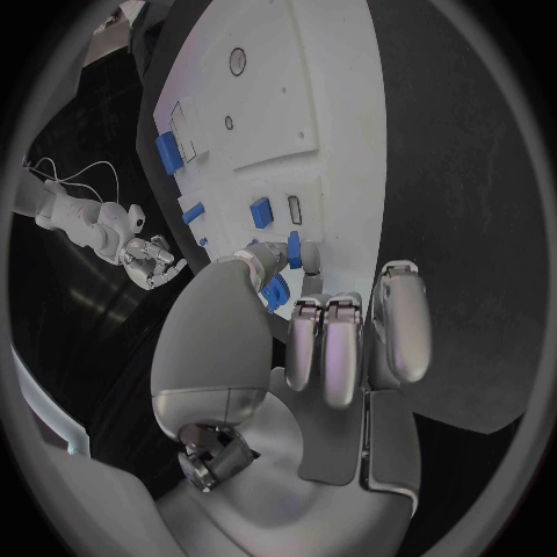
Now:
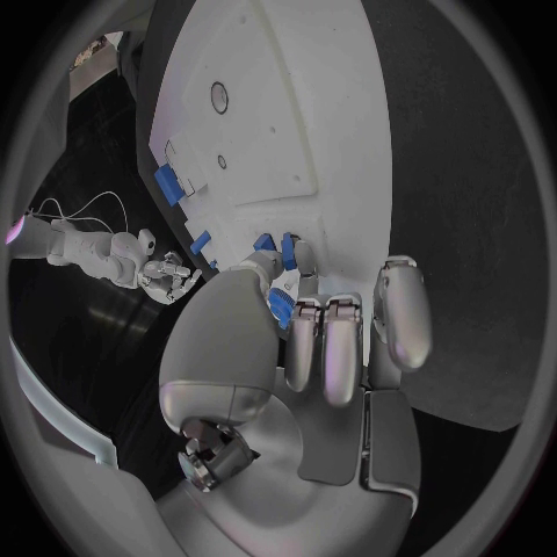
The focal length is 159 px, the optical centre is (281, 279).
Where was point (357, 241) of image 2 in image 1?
[354, 203]
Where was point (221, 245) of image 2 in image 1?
[213, 220]
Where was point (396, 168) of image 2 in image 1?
[391, 132]
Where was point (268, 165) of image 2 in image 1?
[275, 123]
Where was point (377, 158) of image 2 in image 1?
[375, 120]
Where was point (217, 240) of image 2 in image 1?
[210, 214]
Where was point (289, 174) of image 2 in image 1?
[294, 132]
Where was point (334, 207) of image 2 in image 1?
[334, 166]
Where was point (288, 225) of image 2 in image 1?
[287, 187]
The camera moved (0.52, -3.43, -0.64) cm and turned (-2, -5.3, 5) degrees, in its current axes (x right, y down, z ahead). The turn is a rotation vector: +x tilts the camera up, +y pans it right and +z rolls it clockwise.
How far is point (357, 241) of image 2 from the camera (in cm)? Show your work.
In image 1: (354, 203)
Lens distortion: too large to triangulate
Depth ≈ 10.9 cm
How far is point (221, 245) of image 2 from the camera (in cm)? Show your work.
In image 1: (213, 220)
Lens distortion: too large to triangulate
Depth ≈ 25.4 cm
